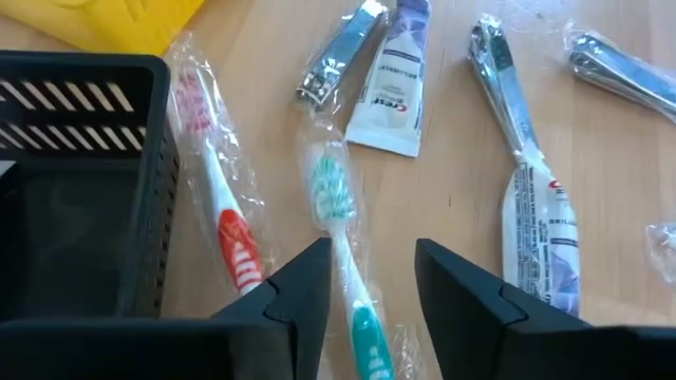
Moving forward 3 inches along where it's aimed, does the hand stay short of the wrapped red toothbrush at (x=220, y=200)? Return JSON.
Answer: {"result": false}
Estimate how far the black basket at (x=74, y=179) sits to the left or right of the gripper tips. Answer in inches. Return JSON. Use signs: + is right.
Answer: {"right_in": -5.1}
Operator question: how far should I jog the arm left/right and up/down to center on the wrapped red toothbrush at (x=220, y=200)? Answer in inches. Return JSON. Use signs: + is right and up.
Answer: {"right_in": -2.4, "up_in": 0.1}
On which side, left or right, of the fingers is the wrapped teal toothbrush at (x=340, y=216)? Return JSON.
Answer: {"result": "left"}
